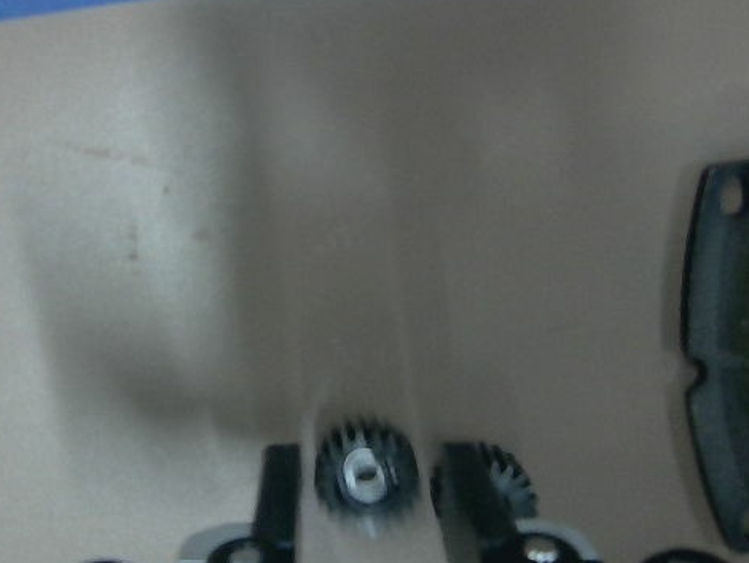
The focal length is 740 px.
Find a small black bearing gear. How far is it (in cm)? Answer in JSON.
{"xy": [365, 468], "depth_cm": 16.2}
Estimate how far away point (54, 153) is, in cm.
15.3
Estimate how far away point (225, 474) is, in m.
0.164
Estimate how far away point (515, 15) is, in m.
0.155
